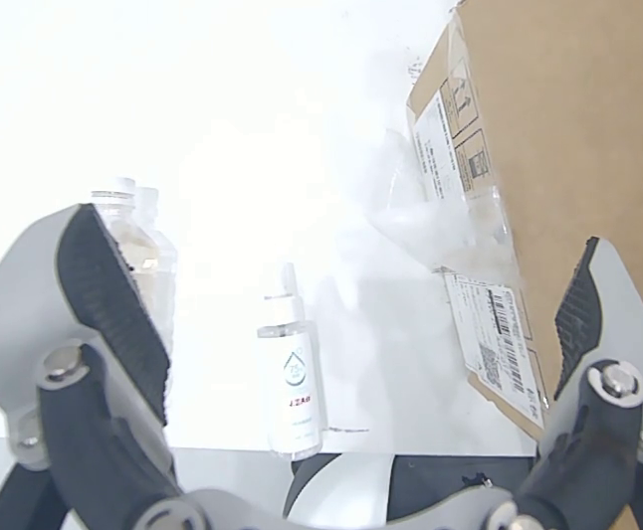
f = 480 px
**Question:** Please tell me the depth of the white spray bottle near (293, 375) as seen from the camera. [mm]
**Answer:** 347 mm

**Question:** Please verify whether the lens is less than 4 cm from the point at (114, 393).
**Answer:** No

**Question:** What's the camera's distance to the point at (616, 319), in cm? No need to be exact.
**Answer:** 9 cm

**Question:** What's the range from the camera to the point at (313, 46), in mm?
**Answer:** 377 mm

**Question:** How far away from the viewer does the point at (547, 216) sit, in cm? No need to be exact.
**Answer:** 21 cm

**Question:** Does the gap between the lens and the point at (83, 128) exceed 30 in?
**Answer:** No

